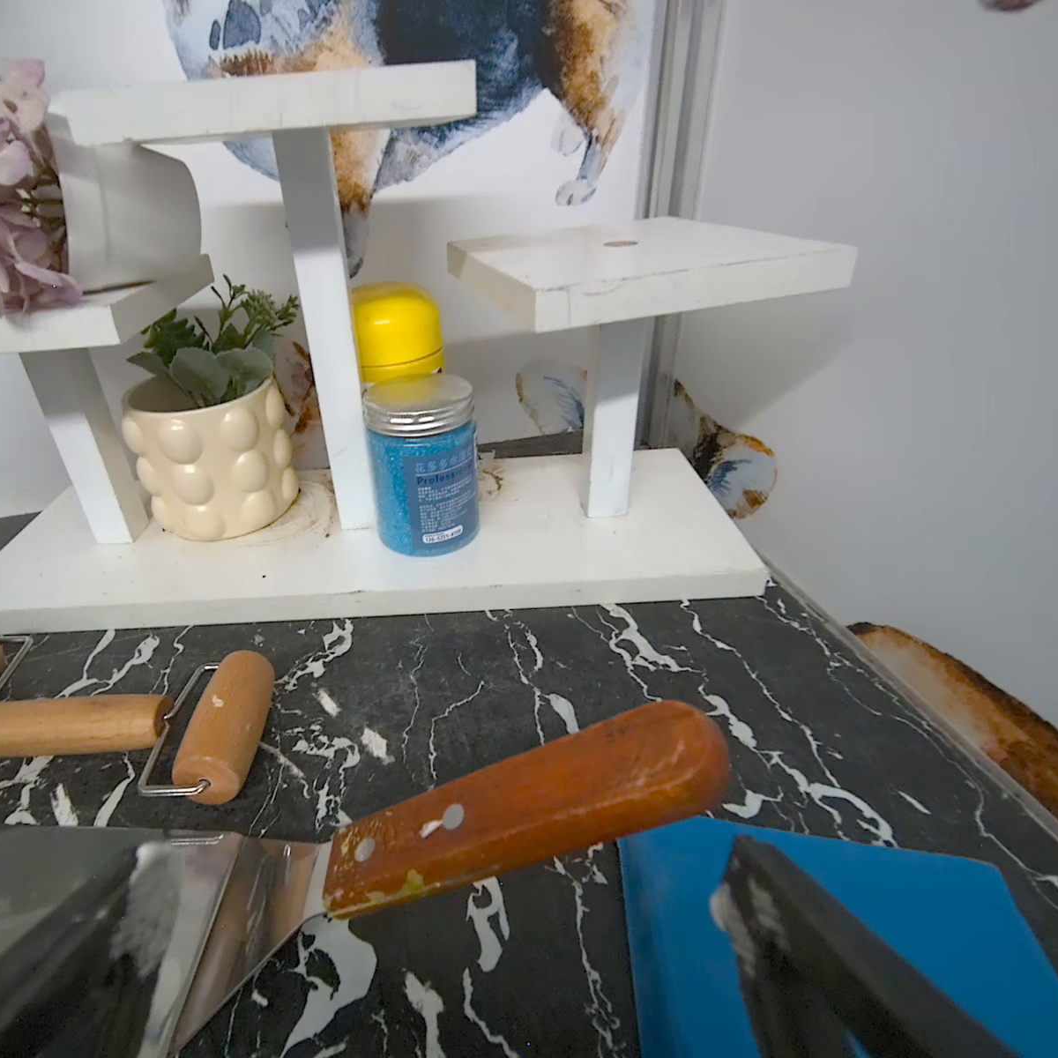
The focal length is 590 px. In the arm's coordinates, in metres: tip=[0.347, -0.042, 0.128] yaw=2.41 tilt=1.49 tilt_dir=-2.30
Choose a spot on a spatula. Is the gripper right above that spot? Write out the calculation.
Spatula: pixel (525, 805)
Going straight down, the gripper lands: below the picture
Error right in the picture ≈ 0.016 m
Error up in the picture ≈ 0.040 m
Picture right, in the arm's axes = (cos(yaw), sin(yaw)) = (cos(2.41), sin(2.41)) = (-0.744, 0.668)
Picture up, in the arm's axes = (-sin(yaw), cos(yaw)) = (-0.668, -0.744)
Move = error right × picture right + error up × picture up = 0.016 × (-0.744, 0.668) + 0.040 × (-0.668, -0.744) = (-0.039, -0.019) m
Target = tip + move = (0.347, -0.042) + (-0.039, -0.019) = (0.308, -0.061) m
Length of the move = √((-0.039)² + (-0.019)²) = 0.043 m
Lined up (within 0.02 m)? 0.043 ≥ 0.02, so no
